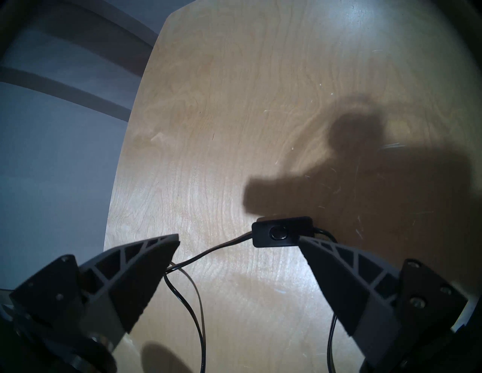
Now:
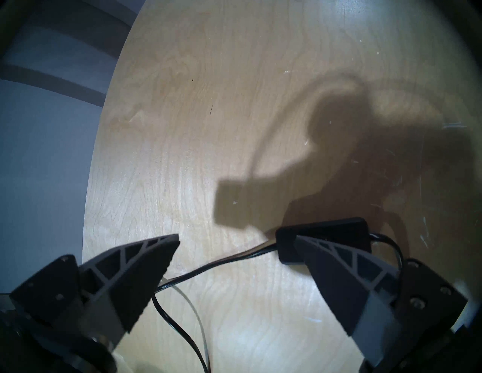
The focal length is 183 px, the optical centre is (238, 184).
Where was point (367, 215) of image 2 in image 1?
[315, 214]
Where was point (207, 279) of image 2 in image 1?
[206, 262]
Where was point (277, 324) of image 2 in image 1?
[255, 296]
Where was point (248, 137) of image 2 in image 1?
[238, 157]
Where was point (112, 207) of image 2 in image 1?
[134, 208]
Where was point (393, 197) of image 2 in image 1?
[334, 202]
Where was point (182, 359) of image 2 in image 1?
[184, 334]
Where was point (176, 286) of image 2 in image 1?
[182, 269]
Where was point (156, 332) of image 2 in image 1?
[164, 311]
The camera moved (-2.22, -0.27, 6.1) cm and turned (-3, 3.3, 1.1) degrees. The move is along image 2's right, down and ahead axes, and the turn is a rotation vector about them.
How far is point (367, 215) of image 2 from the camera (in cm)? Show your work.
Match in image 1: (315, 214)
Lens distortion: too large to triangulate
Estimated depth ~ 11.2 cm
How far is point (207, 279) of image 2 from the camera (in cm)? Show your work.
Match in image 1: (206, 262)
Lens distortion: small
With the camera's turn undone = (206, 262) rotated by (3, -3.3, -1.1) degrees = (197, 252)
Disparity in y = 252 - 279 = -27 px
Pixels from centre = 252 - 184 = 68 px
Depth = (focal length * move down - pixels from centre * move ahead) / disparity = (183 * (-0.27) - 68 * 6.1) / (-27) = (-49.41 - 414.8) / (-27) = -464.21 / (-27) = 17.2 cm
